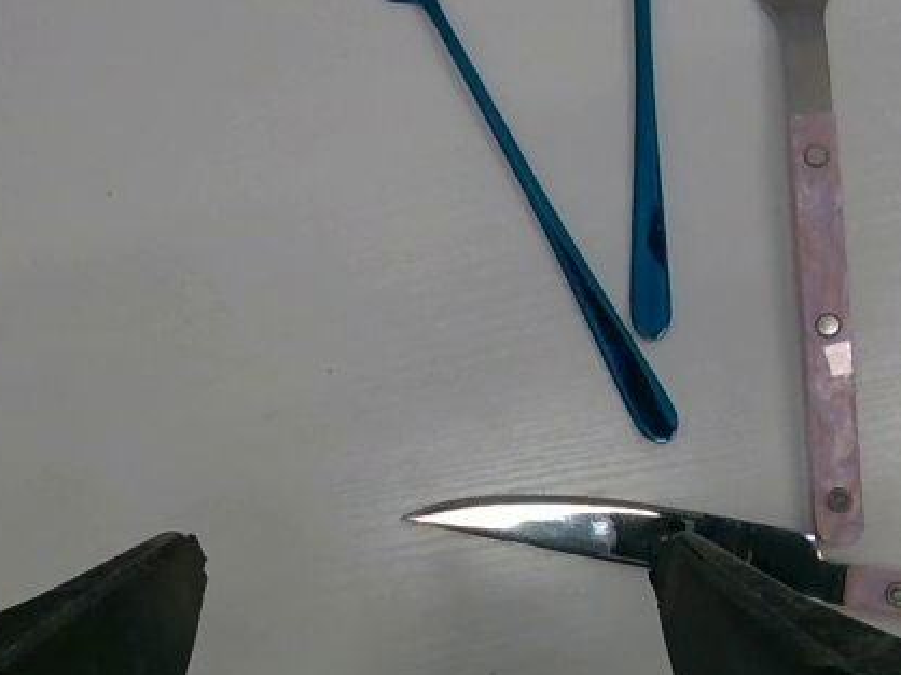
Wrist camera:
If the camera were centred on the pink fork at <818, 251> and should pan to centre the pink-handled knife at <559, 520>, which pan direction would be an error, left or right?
right
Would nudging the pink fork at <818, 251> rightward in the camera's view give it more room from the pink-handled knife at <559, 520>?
yes
